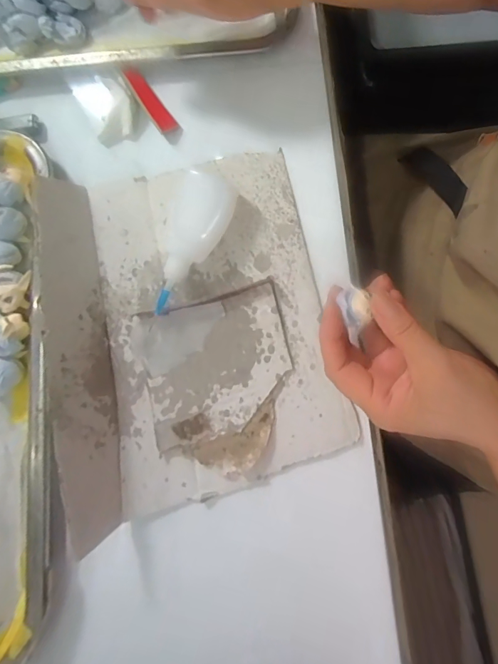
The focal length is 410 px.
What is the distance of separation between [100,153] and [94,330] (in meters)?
0.14

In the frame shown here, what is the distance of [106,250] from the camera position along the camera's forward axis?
33.4 cm

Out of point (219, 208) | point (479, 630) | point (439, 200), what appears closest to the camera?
point (219, 208)

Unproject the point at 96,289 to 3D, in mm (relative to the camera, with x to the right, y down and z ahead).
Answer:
(-108, -40, 332)

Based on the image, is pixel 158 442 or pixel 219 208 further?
pixel 158 442

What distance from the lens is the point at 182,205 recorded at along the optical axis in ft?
0.99

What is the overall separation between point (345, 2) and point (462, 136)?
21.7cm

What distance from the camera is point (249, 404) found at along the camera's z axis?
326 millimetres

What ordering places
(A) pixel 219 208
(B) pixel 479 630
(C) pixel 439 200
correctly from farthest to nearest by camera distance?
(B) pixel 479 630 > (C) pixel 439 200 > (A) pixel 219 208

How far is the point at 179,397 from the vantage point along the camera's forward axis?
334 millimetres

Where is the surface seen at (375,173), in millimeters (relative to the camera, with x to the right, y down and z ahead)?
(145, -186, 436)

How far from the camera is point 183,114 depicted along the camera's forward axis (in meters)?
0.32

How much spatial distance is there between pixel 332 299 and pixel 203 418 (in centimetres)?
12.6

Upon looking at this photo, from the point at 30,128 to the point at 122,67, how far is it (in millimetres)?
87

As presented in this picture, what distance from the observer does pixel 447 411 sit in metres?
0.25

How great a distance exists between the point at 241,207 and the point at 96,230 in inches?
4.31

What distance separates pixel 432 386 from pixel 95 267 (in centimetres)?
25.0

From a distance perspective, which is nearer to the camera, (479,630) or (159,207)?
(159,207)

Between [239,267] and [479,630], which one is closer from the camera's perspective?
[239,267]

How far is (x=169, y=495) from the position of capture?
1.113 ft

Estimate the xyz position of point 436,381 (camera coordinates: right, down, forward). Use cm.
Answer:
(10.9, 2.5, 24.3)

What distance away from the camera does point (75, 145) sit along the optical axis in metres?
0.34

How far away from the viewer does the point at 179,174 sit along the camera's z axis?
0.33 m
